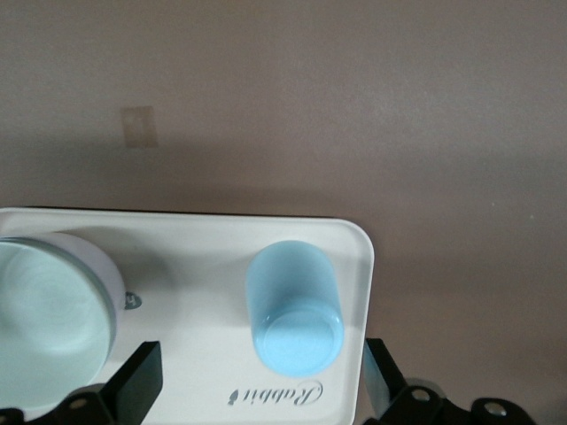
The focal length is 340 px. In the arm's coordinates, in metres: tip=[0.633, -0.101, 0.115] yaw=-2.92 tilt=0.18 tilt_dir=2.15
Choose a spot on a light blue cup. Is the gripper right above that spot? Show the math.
Light blue cup: pixel (292, 294)
Going straight down, the gripper lands at: (264, 301)
Offset right in the picture ≈ 0.018 m
Offset up in the picture ≈ 0.005 m
Picture right, in the arm's axes = (cos(yaw), sin(yaw)) = (cos(-2.92), sin(-2.92)) = (-0.976, -0.220)
Picture up, in the arm's axes = (-sin(yaw), cos(yaw)) = (0.220, -0.976)
Move = offset right * picture right + offset up * picture up = 0.018 * (-0.976, -0.220) + 0.005 * (0.220, -0.976) = (-0.016, -0.009) m
Target = tip + move = (0.633, -0.101) + (-0.016, -0.009) = (0.617, -0.110) m
Distance to move = sqrt((-0.016)^2 + (-0.009)^2) = 0.018 m
Lined up (within 0.02 m)? 0.018 < 0.02, so yes
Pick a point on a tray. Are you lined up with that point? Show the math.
Tray: pixel (182, 263)
Going straight down, the gripper lands at: (264, 301)
Offset right in the picture ≈ -0.065 m
Offset up in the picture ≈ -0.003 m
Picture right, in the arm's axes = (cos(yaw), sin(yaw)) = (cos(-2.92), sin(-2.92)) = (-0.976, -0.220)
Picture up, in the arm's axes = (-sin(yaw), cos(yaw)) = (0.220, -0.976)
Move = offset right * picture right + offset up * picture up = -0.065 * (-0.976, -0.220) + (-0.003) * (0.220, -0.976) = (0.063, 0.017) m
Target = tip + move = (0.633, -0.101) + (0.063, 0.017) = (0.696, -0.084) m
Distance to move = sqrt(0.063^2 + 0.017^2) = 0.065 m
Lined up (within 0.02 m)? 0.065 >= 0.02, so no
